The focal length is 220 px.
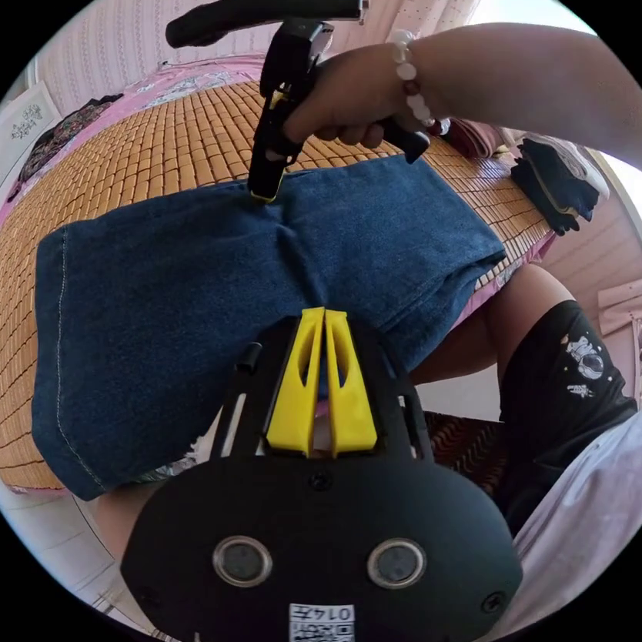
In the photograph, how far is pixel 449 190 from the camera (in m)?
0.236

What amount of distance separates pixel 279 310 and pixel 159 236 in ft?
0.459

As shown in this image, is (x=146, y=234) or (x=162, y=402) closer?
(x=162, y=402)

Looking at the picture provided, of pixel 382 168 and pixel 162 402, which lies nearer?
pixel 162 402

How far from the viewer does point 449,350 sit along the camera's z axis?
1.426 ft

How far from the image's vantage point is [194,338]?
0.142 metres

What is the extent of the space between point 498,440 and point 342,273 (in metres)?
0.314

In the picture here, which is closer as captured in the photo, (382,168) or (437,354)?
(382,168)

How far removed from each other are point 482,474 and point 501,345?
0.205 m

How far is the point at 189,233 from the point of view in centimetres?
16.9

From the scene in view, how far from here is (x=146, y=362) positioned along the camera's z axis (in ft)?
0.422

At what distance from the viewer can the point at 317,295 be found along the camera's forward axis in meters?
0.167

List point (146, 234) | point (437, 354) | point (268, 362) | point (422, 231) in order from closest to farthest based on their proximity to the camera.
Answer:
point (268, 362)
point (146, 234)
point (422, 231)
point (437, 354)

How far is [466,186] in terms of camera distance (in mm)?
304

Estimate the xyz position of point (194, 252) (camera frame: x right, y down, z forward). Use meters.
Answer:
(-0.110, -0.058, 0.164)

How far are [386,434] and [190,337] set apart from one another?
0.465 feet

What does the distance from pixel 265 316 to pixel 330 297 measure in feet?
0.170

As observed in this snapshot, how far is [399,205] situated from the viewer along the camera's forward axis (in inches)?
8.46

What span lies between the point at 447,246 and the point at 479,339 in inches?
10.42

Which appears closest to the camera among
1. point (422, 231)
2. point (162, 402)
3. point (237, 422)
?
point (237, 422)

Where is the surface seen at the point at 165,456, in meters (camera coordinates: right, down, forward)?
(-0.114, 0.100, 0.117)

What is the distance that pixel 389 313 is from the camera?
16.7 centimetres

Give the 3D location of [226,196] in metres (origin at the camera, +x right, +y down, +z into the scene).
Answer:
(-0.097, -0.125, 0.187)
